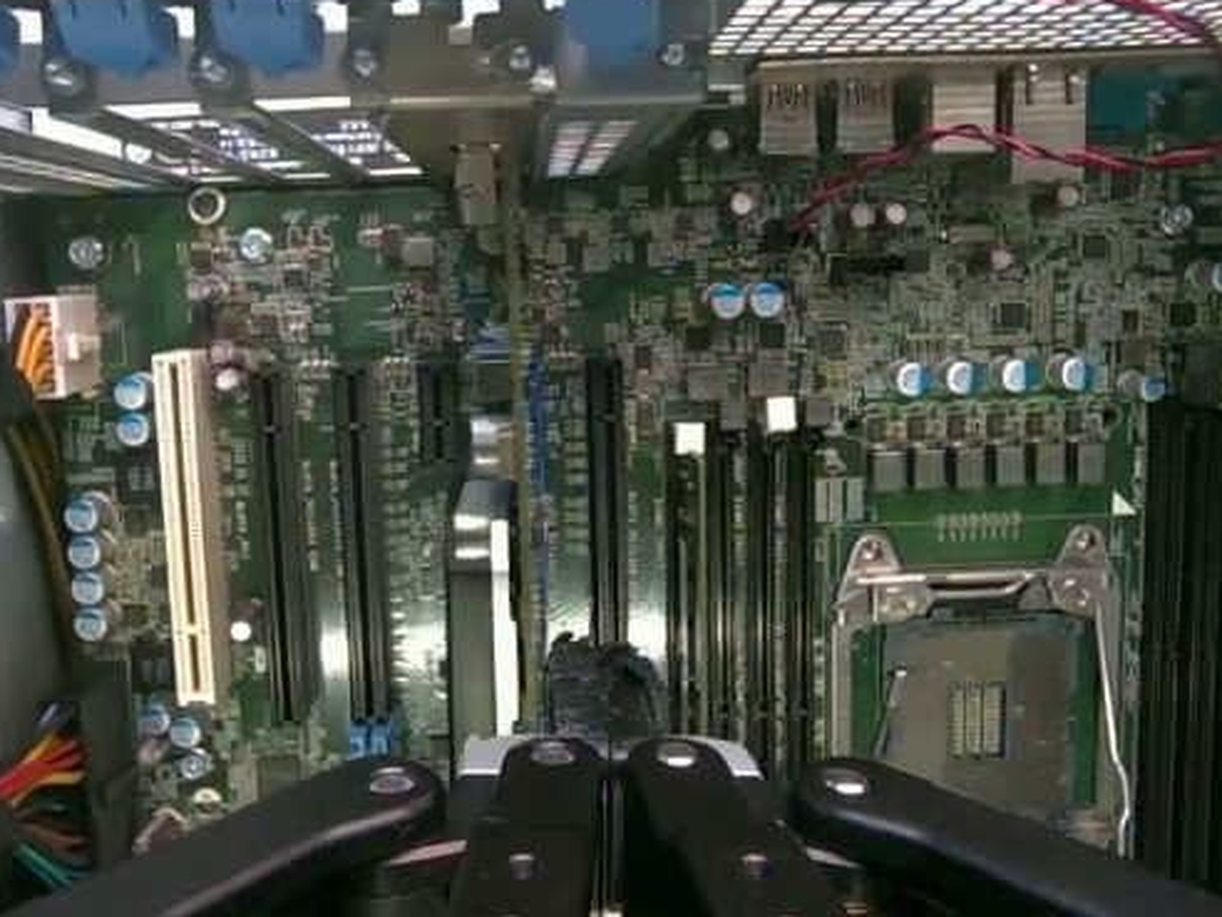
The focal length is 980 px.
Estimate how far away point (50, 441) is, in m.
0.236
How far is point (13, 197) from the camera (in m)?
0.228
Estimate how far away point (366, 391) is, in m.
0.237
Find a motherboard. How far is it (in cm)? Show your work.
Pixel: (656, 448)
Edge pixels: (72, 532), (1150, 465)
Apparent size = √((1150 − 72)² + (532 − 465)²) = 1080 px
Physical size ≈ 27.1 cm
Distance from the camera = focal length × physical size / apparent size = 980 × 27.1 / 1080 = 24.6 cm
